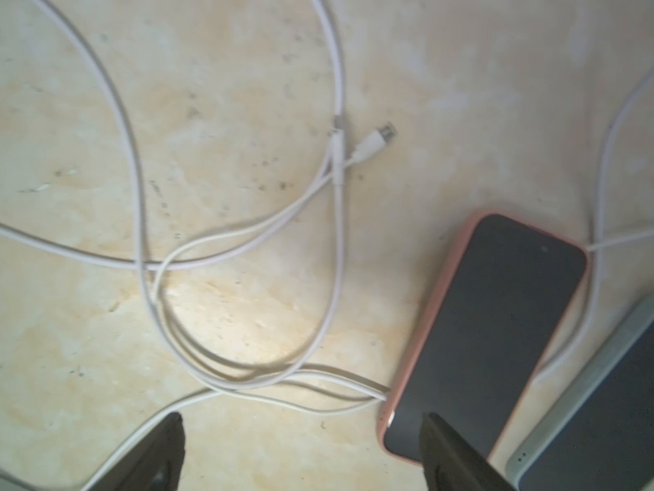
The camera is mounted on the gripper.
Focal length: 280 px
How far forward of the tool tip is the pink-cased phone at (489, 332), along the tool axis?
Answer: Approx. 6.3cm.
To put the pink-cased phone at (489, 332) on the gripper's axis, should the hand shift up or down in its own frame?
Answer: Down.
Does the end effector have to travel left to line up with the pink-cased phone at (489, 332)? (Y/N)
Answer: N
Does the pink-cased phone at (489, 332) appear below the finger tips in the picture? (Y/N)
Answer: N.
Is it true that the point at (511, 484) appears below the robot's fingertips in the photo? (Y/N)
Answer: Y.
